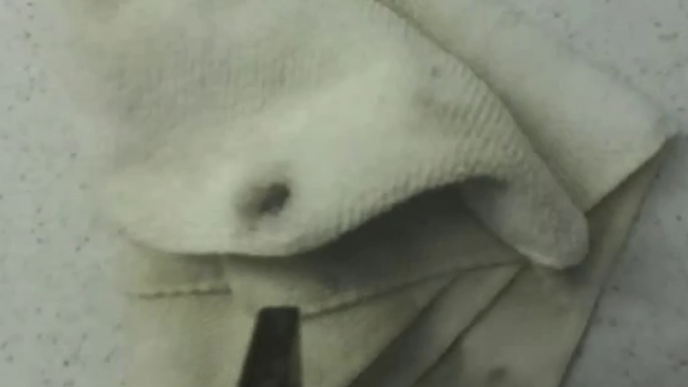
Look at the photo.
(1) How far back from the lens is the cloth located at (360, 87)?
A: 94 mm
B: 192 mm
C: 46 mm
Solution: B
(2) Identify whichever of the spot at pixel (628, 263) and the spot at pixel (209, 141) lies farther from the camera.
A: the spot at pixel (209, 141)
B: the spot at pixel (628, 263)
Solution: B
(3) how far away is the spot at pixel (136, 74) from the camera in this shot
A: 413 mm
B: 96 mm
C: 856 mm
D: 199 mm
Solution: D
